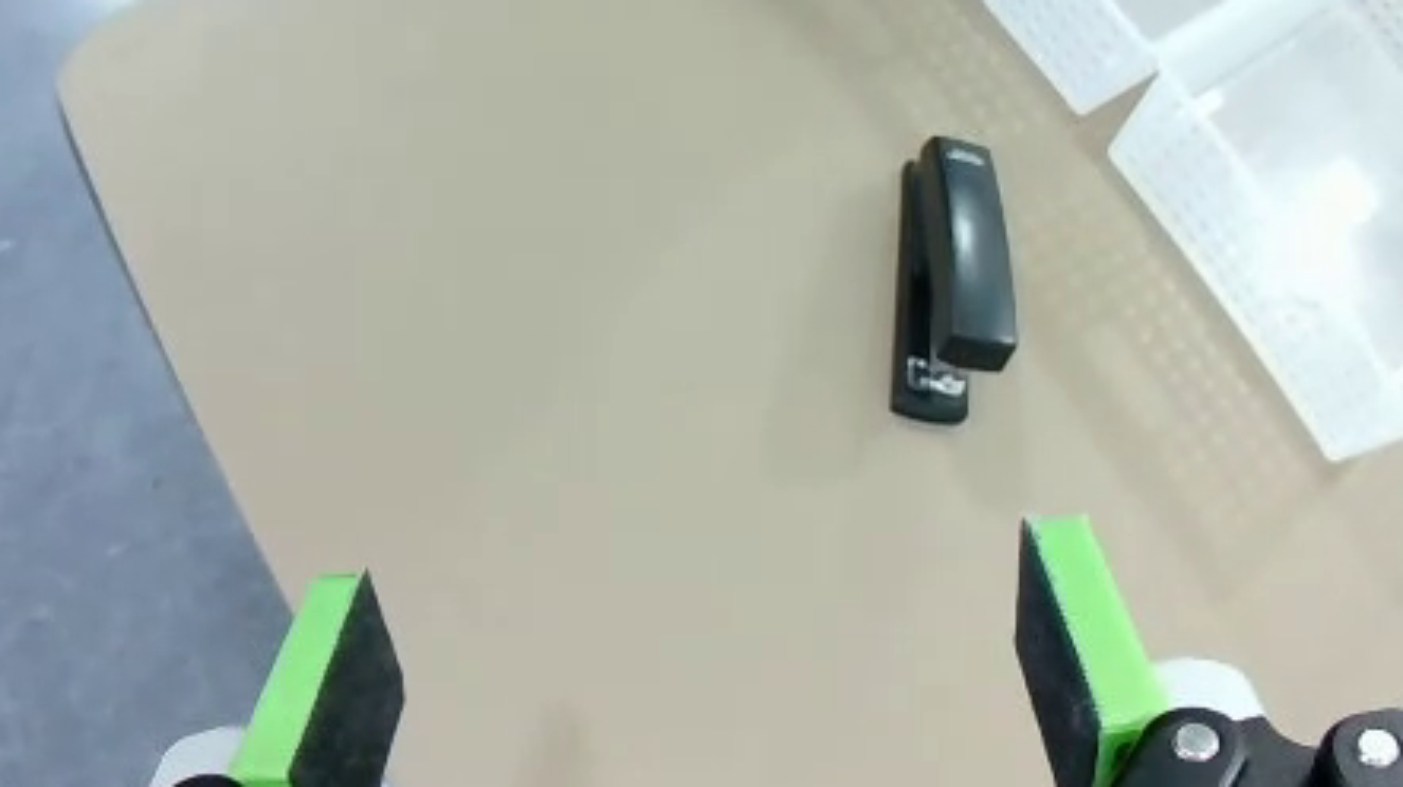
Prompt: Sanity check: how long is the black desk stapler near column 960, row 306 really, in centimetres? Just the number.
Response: 11.8

